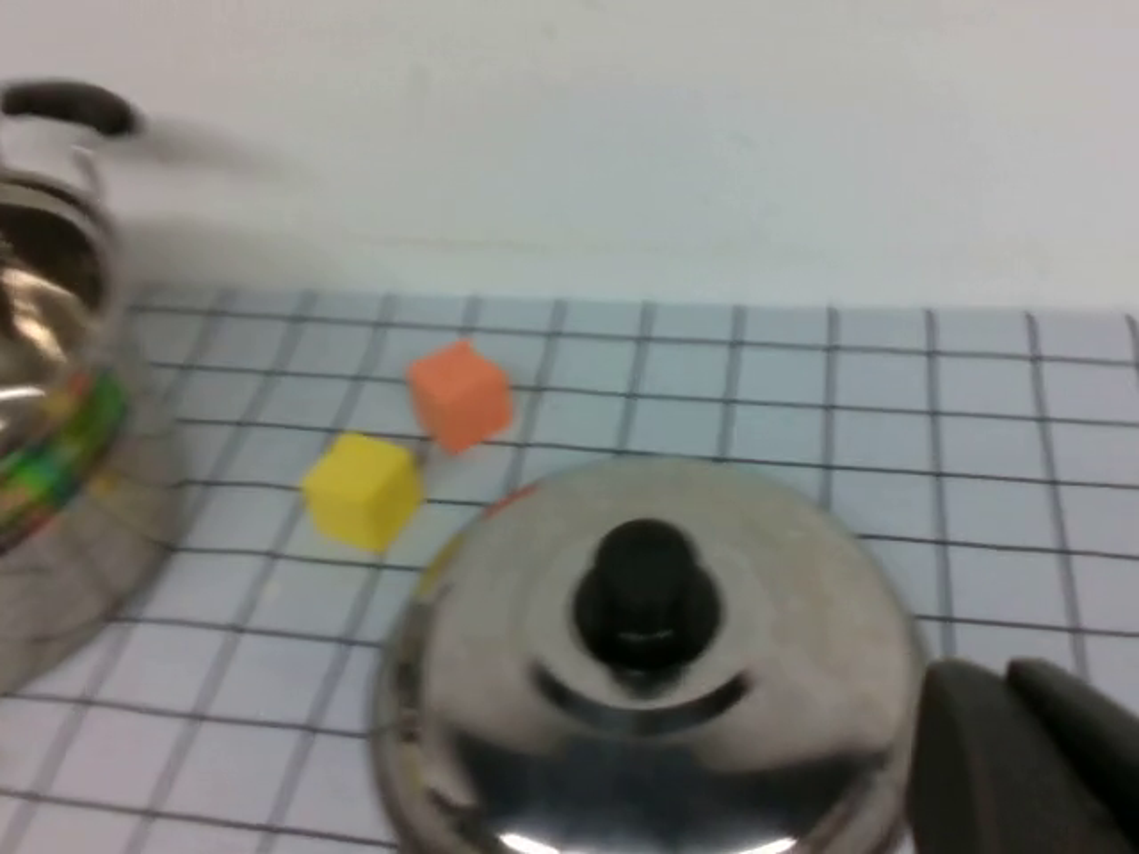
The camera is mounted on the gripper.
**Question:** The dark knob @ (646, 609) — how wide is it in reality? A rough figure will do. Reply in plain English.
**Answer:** Width-wise, the dark knob @ (646, 609) comes in at 5 cm.

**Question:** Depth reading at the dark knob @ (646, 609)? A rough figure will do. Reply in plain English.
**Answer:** Relative to the camera, the dark knob @ (646, 609) sits at a depth of 36 cm.

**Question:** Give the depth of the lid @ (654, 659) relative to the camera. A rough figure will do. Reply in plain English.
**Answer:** The camera is separated from the lid @ (654, 659) by 38 cm.

